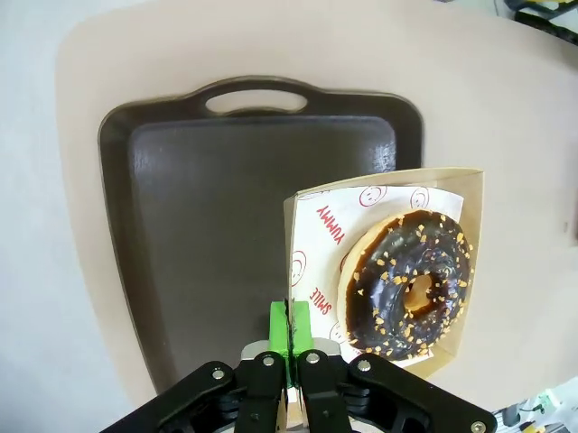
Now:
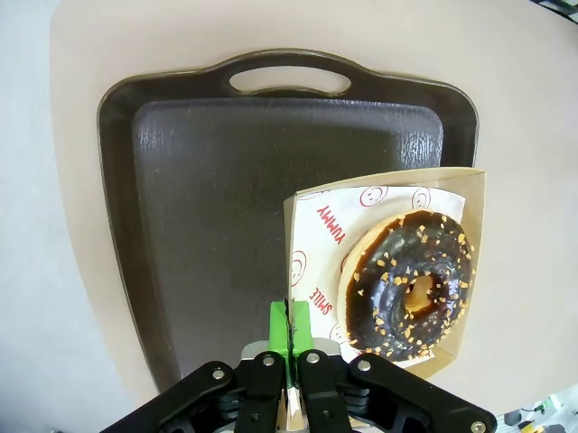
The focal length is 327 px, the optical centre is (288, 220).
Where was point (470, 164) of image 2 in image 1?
[419, 164]
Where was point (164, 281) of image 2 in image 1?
[158, 279]
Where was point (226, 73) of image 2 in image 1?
[202, 98]
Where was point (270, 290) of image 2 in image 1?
[250, 284]
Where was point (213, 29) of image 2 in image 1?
[192, 61]
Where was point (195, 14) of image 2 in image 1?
[176, 49]
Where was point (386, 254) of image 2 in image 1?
moved
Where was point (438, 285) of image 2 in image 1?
moved
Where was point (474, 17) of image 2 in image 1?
[421, 31]
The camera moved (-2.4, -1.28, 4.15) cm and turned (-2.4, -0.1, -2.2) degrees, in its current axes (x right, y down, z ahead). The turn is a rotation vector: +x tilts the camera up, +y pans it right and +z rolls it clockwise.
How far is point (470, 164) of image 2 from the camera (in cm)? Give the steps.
Same point in image 1: (419, 164)
Lens distortion: too large to triangulate
Estimated depth ≈ 22.3 cm
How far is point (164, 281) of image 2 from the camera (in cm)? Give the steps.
Same point in image 1: (158, 279)
Lens distortion: too large to triangulate
Estimated depth ≈ 28.2 cm
